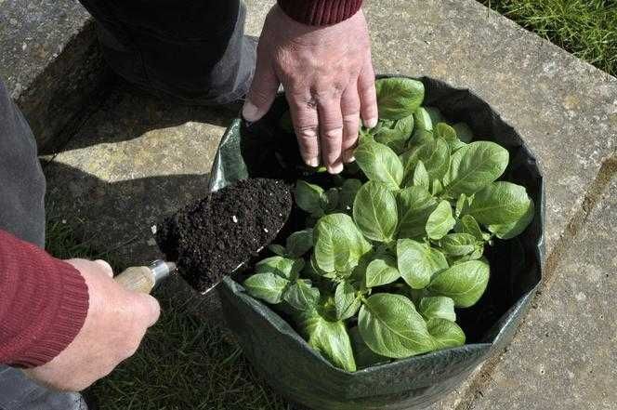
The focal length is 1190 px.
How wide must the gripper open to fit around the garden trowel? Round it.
0.1 m

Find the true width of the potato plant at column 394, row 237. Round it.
0.3 m

